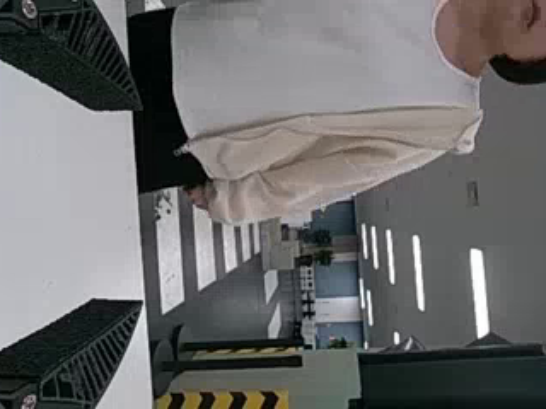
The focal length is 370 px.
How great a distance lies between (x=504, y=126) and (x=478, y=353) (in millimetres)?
2418

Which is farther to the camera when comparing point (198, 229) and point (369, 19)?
point (198, 229)

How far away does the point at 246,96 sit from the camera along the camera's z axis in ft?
2.32

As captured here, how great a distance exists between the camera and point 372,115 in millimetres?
689

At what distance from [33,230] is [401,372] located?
1.45 m

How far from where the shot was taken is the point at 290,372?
2.53 m

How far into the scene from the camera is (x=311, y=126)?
2.305 feet

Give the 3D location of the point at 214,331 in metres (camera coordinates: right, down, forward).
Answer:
(-0.550, 1.189, 3.462)

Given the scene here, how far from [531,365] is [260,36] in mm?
1526

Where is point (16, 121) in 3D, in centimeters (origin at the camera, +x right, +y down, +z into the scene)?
(-26.3, -8.5, 37.7)

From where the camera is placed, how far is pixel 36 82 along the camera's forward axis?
41.0cm

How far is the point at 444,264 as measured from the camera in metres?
4.88

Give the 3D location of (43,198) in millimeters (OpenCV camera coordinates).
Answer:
(-254, -7, 408)

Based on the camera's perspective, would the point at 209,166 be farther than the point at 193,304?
No

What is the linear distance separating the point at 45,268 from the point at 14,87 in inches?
7.59

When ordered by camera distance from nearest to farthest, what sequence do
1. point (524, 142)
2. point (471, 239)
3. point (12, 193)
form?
1. point (12, 193)
2. point (524, 142)
3. point (471, 239)

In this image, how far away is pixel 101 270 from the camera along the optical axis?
1.650 feet

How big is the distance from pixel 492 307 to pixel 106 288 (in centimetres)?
397.0

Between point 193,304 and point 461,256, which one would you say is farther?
point 461,256

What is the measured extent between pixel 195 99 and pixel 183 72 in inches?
2.23

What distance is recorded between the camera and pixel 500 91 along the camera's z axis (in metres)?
3.17

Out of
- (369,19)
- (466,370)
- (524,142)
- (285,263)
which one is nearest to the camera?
(369,19)

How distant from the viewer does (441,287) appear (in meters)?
5.11
